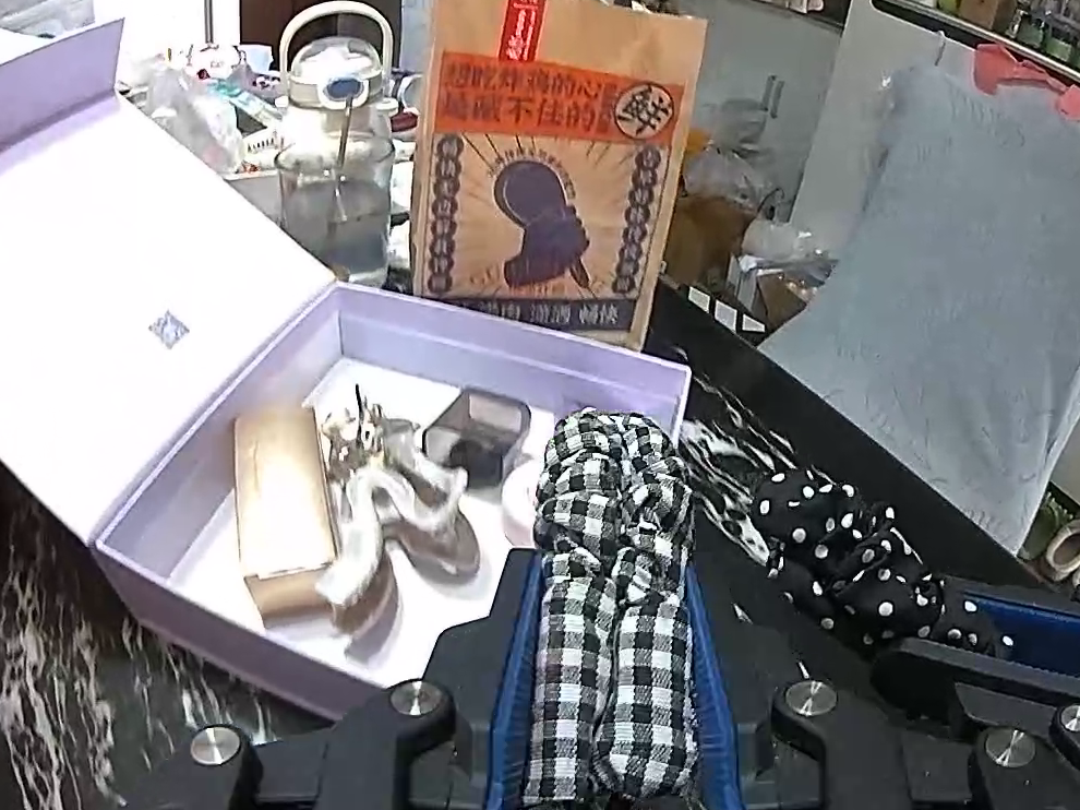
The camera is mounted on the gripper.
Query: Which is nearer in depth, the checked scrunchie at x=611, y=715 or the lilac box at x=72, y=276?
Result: The checked scrunchie.
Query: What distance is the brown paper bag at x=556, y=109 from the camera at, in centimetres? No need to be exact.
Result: Roughly 34 cm.
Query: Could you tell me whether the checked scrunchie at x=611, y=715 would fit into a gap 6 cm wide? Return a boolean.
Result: True
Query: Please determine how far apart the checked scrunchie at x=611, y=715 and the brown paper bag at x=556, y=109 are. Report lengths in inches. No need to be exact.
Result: Roughly 12 in.
